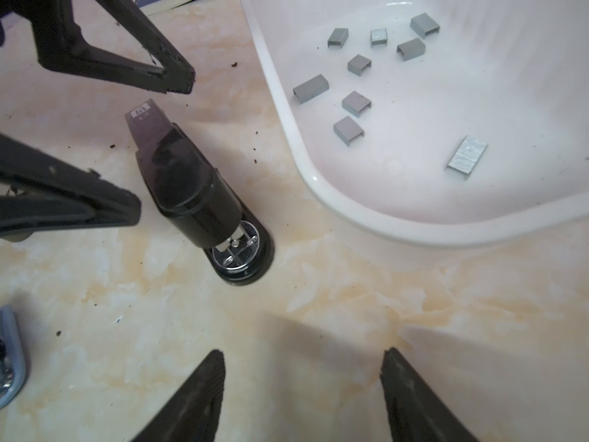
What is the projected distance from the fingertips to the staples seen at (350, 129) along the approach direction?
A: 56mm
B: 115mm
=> B
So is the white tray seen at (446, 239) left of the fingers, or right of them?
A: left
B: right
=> B
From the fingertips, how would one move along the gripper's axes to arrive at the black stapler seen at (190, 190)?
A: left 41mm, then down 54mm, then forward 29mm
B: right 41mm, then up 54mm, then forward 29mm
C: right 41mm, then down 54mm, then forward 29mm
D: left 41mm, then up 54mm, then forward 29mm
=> D
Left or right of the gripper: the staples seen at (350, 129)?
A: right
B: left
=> A
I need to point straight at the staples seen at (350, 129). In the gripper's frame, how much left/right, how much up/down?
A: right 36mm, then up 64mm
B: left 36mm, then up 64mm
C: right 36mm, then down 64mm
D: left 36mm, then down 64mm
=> A
